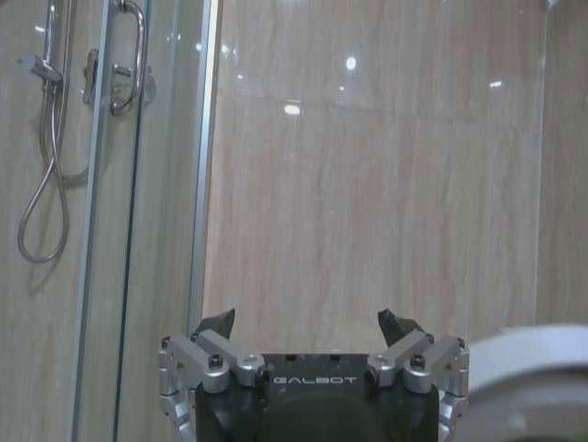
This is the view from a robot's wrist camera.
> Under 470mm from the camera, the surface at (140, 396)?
No
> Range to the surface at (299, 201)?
From the viewpoint of this photo, the surface at (299, 201) is 957mm away.
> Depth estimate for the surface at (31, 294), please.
The distance between the lens and the surface at (31, 294) is 918mm.
